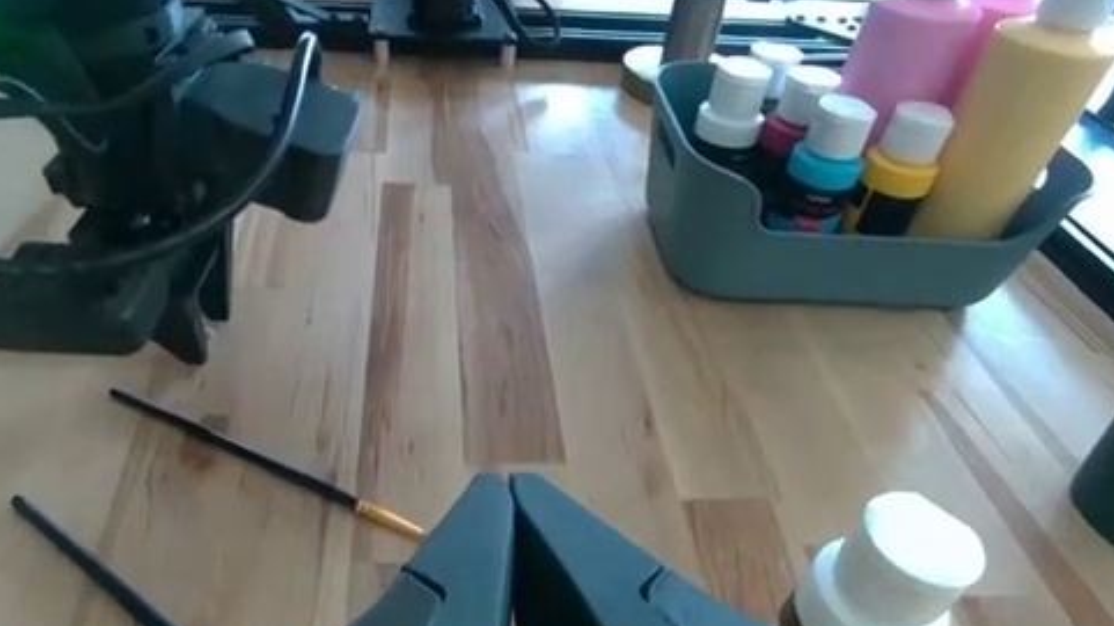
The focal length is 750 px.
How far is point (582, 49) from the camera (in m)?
0.653
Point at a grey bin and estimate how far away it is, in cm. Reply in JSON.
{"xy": [735, 258], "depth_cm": 37.9}
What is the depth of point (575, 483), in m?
0.310
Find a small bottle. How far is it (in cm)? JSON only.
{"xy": [821, 175], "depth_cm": 36.6}
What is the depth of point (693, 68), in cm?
43.0
